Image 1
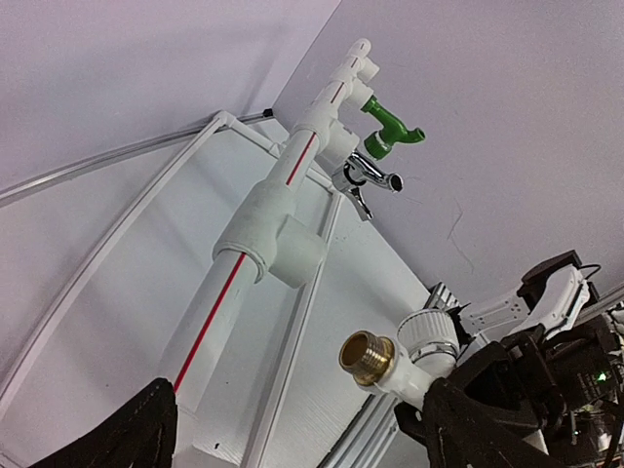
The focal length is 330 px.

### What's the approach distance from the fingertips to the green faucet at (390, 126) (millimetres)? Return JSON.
{"estimate_mm": 395}

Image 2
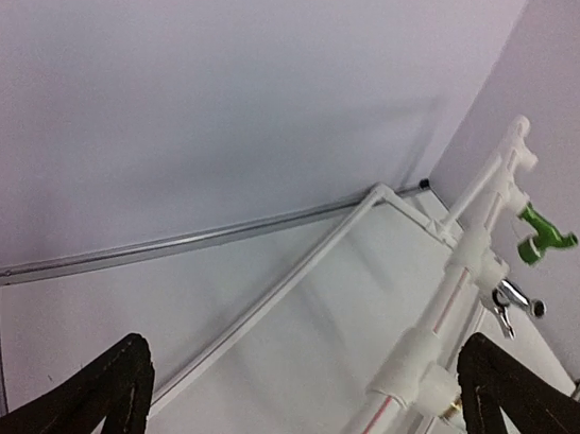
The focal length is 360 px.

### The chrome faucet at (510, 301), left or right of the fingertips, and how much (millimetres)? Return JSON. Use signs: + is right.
{"right_mm": 211}

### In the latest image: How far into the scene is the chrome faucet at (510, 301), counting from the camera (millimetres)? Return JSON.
{"estimate_mm": 324}

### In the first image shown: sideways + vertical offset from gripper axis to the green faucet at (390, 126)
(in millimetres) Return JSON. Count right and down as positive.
{"right_mm": 120, "down_mm": -27}

